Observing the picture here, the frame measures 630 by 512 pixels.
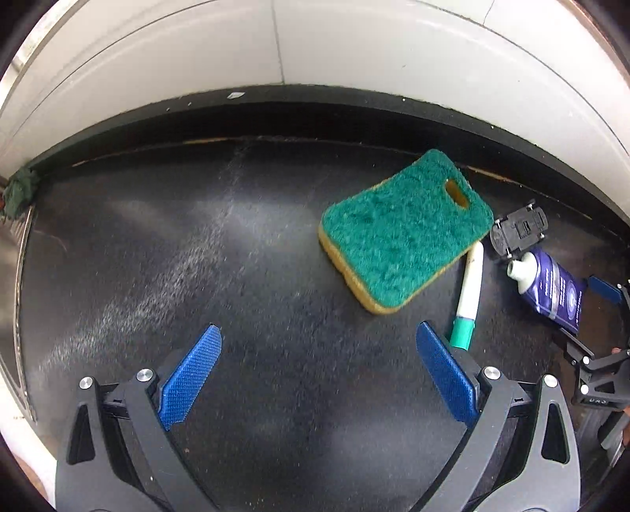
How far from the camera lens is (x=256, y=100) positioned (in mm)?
139

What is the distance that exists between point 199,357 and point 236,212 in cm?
10.5

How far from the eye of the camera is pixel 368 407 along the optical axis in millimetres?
134

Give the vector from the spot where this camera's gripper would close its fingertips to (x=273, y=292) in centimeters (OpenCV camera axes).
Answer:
(-2.7, -1.2, 2.0)

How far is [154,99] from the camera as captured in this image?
0.139m

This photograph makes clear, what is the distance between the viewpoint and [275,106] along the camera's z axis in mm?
143

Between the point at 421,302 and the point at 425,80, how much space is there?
152 millimetres

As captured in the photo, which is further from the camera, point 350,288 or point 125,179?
point 125,179

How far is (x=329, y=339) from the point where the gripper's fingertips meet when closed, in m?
0.024

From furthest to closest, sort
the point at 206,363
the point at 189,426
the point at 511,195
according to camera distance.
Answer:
the point at 511,195
the point at 189,426
the point at 206,363

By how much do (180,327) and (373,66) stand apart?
0.716ft

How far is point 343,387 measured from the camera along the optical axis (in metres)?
0.137

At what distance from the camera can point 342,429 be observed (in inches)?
5.14

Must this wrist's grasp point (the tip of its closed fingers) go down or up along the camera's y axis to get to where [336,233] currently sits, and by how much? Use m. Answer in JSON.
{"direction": "up", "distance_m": 0.047}

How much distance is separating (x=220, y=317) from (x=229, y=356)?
0.088ft

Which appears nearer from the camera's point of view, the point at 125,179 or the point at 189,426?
the point at 189,426

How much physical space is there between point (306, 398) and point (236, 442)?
65 mm

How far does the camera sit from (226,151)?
0.173m

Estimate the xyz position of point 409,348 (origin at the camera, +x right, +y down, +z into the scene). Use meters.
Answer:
(0.061, 0.060, 0.142)

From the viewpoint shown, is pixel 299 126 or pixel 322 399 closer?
pixel 322 399

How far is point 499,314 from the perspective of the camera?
5.78 inches

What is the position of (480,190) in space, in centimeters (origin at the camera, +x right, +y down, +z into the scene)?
(14.3, -5.7, 16.9)

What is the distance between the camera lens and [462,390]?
0.204ft

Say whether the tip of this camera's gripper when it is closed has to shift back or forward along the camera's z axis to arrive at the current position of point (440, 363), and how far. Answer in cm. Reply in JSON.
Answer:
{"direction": "back", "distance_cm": 4.8}

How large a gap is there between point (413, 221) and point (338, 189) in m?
0.060

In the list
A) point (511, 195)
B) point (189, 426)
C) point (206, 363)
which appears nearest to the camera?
point (206, 363)

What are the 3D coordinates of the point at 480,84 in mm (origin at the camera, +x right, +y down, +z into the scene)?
(113, -118, 105)
